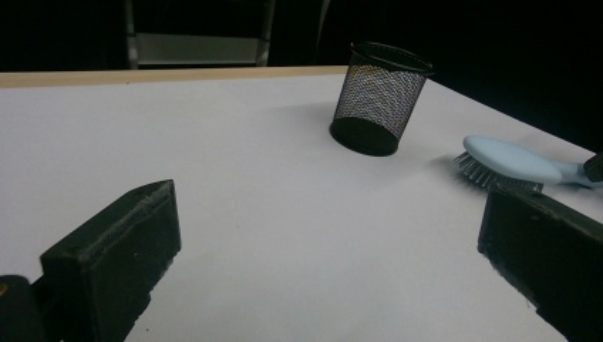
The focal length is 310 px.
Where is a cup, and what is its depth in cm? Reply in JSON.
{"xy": [388, 71], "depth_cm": 28.8}
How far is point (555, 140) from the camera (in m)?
0.516
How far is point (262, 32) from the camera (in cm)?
180.0
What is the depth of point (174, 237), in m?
0.082
